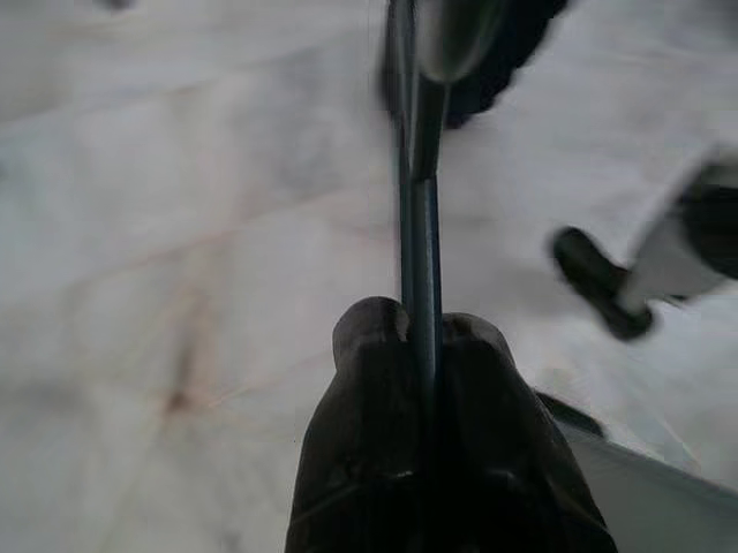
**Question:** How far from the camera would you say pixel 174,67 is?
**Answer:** roughly 79.1 centimetres

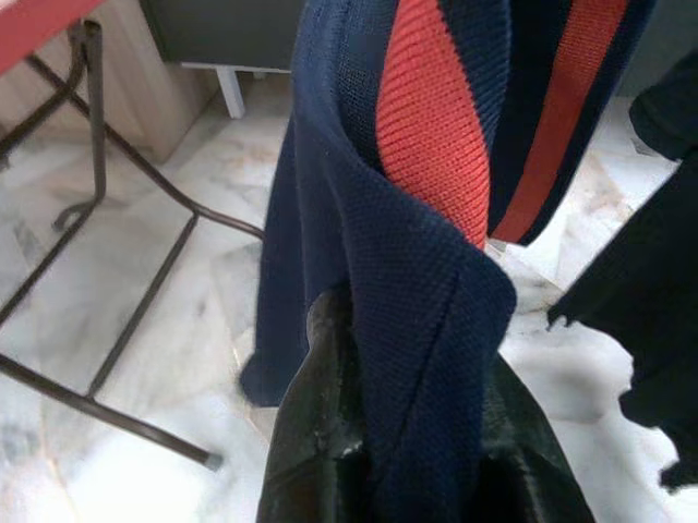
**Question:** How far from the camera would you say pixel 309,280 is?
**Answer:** roughly 10.2 centimetres

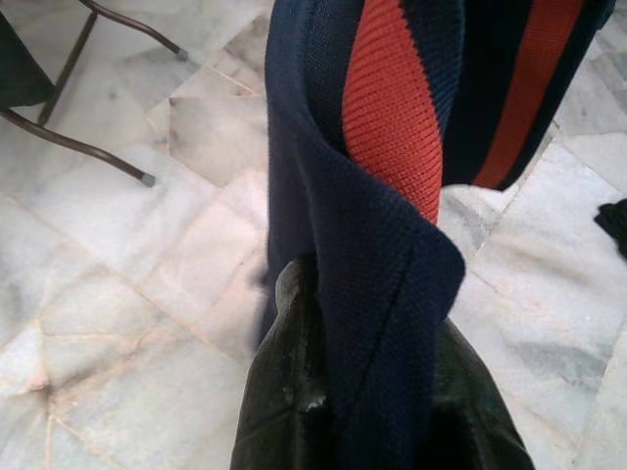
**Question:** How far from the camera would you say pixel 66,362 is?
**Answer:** roughly 71.5 centimetres

